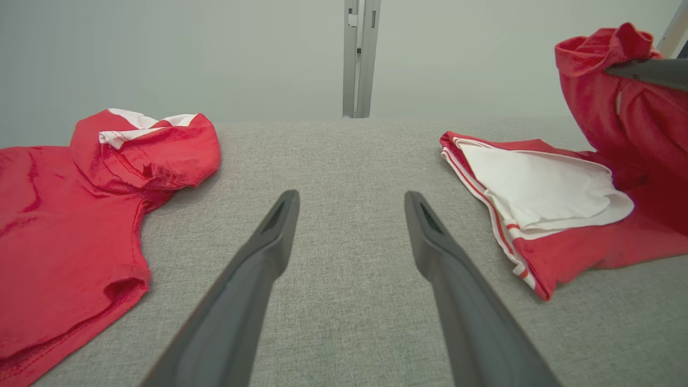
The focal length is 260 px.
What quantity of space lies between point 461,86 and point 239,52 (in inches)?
23.86

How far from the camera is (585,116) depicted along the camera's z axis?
24.3 centimetres

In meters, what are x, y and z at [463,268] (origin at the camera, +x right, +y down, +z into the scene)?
(0.032, 0.022, 0.070)

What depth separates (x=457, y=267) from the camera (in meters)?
0.07

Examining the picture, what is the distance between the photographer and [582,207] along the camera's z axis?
0.741 ft

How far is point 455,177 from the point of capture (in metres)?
0.29

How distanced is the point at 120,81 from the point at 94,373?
28.07 inches

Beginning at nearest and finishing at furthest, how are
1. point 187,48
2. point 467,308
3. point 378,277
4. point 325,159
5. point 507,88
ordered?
1. point 467,308
2. point 378,277
3. point 325,159
4. point 187,48
5. point 507,88

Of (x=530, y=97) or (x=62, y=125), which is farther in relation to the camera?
(x=530, y=97)

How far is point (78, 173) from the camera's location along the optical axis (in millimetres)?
256

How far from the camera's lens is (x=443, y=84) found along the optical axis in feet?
2.43

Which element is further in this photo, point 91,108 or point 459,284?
point 91,108

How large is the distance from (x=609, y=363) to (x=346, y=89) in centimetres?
69.6

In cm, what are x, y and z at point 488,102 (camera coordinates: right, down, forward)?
(44.4, -25.3, 80.2)

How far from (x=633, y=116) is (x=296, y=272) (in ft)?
1.00

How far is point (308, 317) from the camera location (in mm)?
167

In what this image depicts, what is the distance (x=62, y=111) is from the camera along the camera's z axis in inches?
24.55

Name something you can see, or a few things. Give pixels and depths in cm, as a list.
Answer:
- garment [537, 188]: 23.7 cm
- metal post [360, 54]: 66.7 cm
